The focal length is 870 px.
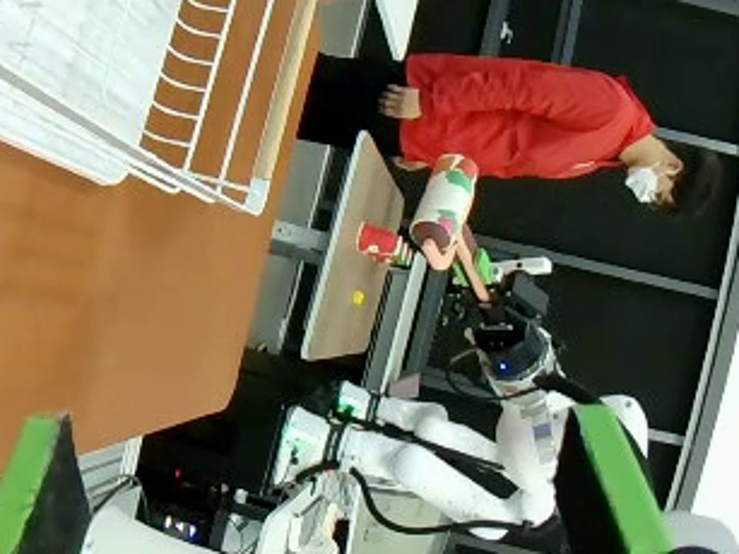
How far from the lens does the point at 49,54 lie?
1.793 feet

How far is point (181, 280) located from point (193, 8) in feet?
1.01

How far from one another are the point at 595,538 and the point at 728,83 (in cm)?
393.1

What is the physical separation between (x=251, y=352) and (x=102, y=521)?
3.153 feet

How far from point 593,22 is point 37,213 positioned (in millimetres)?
3552

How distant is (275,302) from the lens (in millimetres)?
2277

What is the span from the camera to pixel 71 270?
67.2cm

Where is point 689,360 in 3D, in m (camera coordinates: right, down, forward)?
(1.387, 0.377, 3.614)

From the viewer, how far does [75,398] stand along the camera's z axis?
740 mm

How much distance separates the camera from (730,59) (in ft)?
11.89

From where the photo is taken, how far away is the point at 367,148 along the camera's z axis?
2076 mm

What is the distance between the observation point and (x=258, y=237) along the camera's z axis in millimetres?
1216

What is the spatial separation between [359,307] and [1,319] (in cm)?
190.2

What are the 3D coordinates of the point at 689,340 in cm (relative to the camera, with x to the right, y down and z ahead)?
(138.6, 29.4, 361.5)

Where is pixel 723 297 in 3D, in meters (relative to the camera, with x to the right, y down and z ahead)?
(1.498, 0.109, 3.500)

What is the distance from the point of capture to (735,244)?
347.2 cm

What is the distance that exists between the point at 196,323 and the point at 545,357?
1.365 feet

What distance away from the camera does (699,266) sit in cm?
360.9
